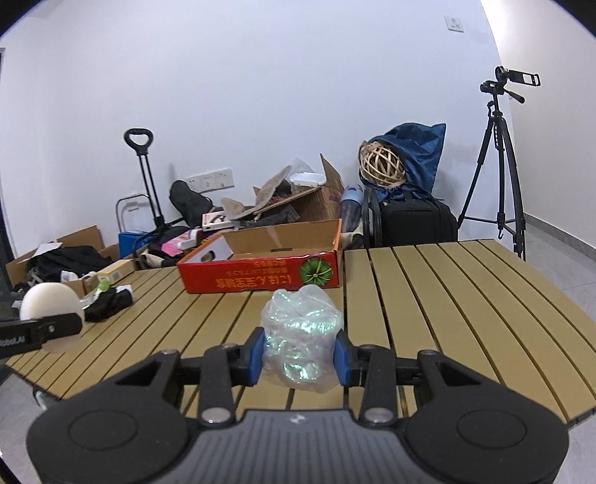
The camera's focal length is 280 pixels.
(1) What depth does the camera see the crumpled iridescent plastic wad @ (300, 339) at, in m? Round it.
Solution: 0.13 m
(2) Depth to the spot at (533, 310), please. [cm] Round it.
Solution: 31 cm
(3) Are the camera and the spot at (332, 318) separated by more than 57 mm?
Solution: yep
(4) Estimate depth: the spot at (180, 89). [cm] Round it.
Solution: 109 cm
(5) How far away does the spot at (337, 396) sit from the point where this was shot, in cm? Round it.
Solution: 27 cm
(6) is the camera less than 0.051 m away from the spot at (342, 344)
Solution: nope
